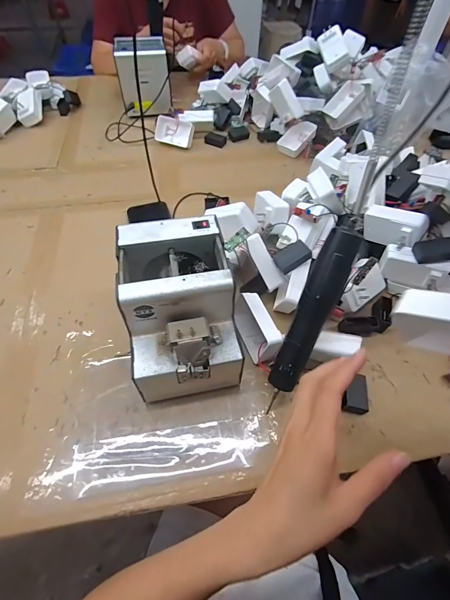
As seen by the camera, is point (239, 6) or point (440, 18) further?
point (239, 6)

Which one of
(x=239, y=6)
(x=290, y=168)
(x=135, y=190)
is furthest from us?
(x=239, y=6)

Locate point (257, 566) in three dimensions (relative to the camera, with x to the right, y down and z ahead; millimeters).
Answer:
(23, 188, 223)

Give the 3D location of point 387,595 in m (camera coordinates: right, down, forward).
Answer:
(0.419, 0.761, 0.815)

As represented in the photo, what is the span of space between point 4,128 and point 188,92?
55.9 cm

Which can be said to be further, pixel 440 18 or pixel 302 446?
pixel 440 18

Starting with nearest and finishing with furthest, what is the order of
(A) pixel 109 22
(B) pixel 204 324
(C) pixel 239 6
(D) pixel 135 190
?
(B) pixel 204 324 → (D) pixel 135 190 → (A) pixel 109 22 → (C) pixel 239 6

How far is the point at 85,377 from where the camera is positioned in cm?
42.2

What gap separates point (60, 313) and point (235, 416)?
0.991ft

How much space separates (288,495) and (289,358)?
157 mm

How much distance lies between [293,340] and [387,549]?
0.901 m

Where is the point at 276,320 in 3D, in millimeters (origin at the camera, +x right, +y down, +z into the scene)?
(79, 32, 485)

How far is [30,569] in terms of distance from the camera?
87.2 centimetres

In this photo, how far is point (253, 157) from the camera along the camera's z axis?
0.757m

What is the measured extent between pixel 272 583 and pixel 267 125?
3.036ft

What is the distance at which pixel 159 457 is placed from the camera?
368 millimetres

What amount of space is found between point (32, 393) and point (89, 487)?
14.4cm

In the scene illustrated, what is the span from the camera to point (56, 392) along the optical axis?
40.6 centimetres

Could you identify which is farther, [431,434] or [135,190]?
[135,190]

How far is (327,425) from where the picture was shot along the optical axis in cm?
23.9

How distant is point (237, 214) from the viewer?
490 millimetres

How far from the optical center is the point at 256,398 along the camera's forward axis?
412mm

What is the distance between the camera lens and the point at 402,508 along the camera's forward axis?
920 mm
